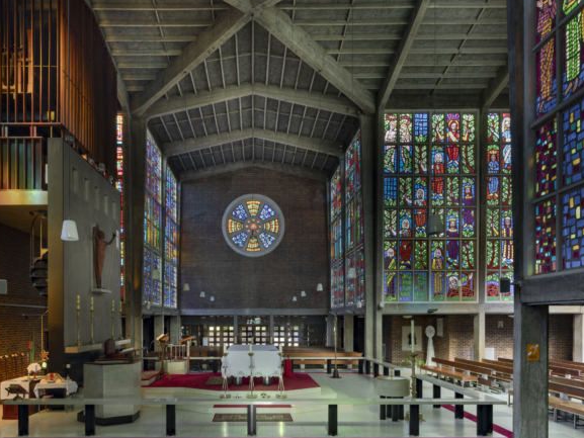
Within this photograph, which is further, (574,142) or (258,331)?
(258,331)

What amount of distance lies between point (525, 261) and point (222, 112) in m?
15.1

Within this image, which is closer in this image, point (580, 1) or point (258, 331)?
point (580, 1)

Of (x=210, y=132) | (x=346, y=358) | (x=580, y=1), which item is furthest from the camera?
(x=210, y=132)

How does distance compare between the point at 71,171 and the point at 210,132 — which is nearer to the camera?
the point at 71,171

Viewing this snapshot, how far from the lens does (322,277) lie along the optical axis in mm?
26705

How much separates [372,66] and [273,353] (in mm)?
10083

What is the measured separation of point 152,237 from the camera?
20.5 m

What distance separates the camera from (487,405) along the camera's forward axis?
8702mm

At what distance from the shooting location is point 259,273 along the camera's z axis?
2645cm

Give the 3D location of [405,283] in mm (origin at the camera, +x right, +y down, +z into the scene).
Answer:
(3626, 2097, 17785)

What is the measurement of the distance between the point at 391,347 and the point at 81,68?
15.3m

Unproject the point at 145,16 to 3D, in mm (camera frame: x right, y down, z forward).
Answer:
(-3867, -5313, 14312)

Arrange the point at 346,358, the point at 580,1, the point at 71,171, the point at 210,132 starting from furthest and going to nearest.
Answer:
the point at 210,132 > the point at 346,358 > the point at 71,171 > the point at 580,1

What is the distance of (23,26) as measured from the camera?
10910mm

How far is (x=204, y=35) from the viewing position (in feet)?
48.5

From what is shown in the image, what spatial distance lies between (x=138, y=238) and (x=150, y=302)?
268 centimetres

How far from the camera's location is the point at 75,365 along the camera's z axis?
1053 cm

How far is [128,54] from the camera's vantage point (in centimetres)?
1573

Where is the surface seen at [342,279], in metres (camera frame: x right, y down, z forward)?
(2.13, 2.59, 23.28)

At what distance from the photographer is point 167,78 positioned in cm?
1642

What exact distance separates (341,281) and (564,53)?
17012 millimetres

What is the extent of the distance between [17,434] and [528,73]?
9.31 meters
